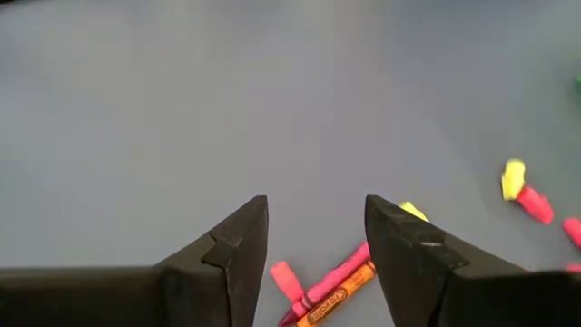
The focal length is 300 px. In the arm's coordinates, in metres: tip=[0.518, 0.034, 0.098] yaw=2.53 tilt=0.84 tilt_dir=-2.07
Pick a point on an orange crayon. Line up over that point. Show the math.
Orange crayon: pixel (364, 273)
Where the gripper would land: (323, 257)
Error right in the image ≈ 0.024 m
Error up in the image ≈ -0.011 m
Image right, in the arm's axes = (cos(yaw), sin(yaw)) = (cos(2.53), sin(2.53)) = (-0.819, 0.574)
Image up, in the arm's axes = (-sin(yaw), cos(yaw)) = (-0.574, -0.819)
Move = error right × image right + error up × image up = 0.024 × (-0.819, 0.574) + (-0.011) × (-0.574, -0.819) = (-0.013, 0.023) m
Goal = tip + move = (0.518, 0.034) + (-0.013, 0.023) = (0.505, 0.057) m
Length of the move = √((-0.013)² + 0.023²) = 0.026 m
Lined up already (within 0.02 m)? 0.026 ≥ 0.02, so no
